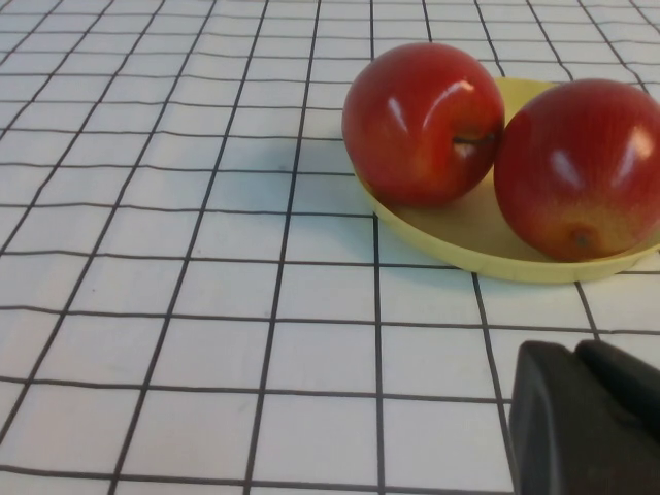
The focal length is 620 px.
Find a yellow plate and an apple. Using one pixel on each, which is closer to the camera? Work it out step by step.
Yellow plate: at (466, 234), depth ≈ 33.3 cm
Apple: at (423, 118), depth ≈ 29.3 cm
Depths: 29.3 < 33.3
Answer: apple
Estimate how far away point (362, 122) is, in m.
0.31
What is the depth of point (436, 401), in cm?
25.6
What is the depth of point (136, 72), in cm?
49.1
